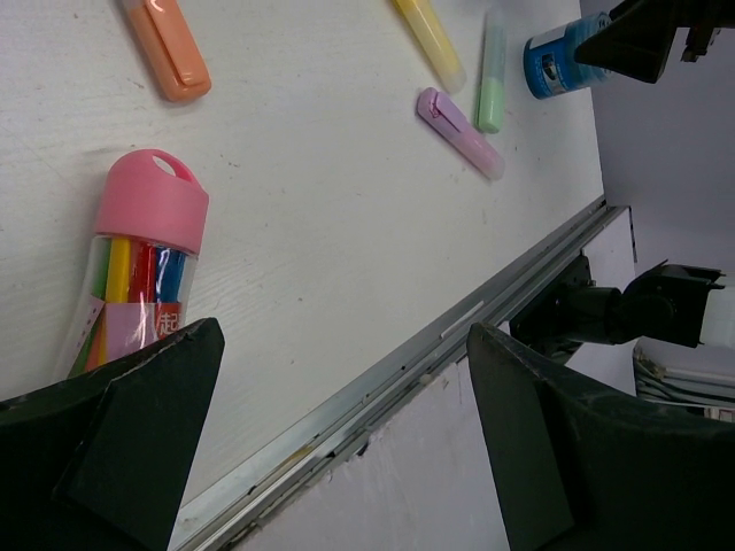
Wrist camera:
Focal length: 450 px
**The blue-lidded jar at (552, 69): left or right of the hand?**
Right.

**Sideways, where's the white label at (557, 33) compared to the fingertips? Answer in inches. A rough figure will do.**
Right 8 inches.

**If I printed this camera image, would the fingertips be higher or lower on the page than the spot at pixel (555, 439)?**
Higher.

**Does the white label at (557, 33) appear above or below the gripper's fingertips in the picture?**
Above.

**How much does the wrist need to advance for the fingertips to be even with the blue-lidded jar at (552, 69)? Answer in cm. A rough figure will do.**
37 centimeters.

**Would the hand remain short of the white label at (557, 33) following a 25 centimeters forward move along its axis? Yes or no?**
Yes.

